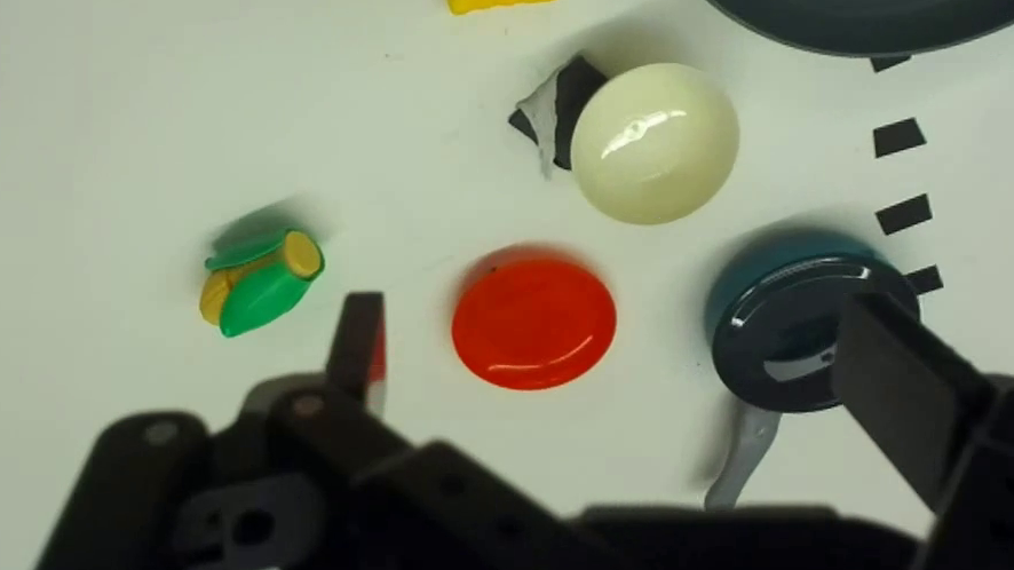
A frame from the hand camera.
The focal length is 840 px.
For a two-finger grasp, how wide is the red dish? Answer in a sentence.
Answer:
In reality, the red dish is 97 millimetres wide.
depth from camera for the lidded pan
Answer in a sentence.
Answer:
The image puts the lidded pan at a depth of 472 millimetres.
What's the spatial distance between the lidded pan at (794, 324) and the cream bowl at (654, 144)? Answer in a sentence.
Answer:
The Euclidean distance from the lidded pan to the cream bowl measures 143 millimetres.
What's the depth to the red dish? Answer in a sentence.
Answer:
Seen from the camera, the red dish lies at a depth of 503 millimetres.
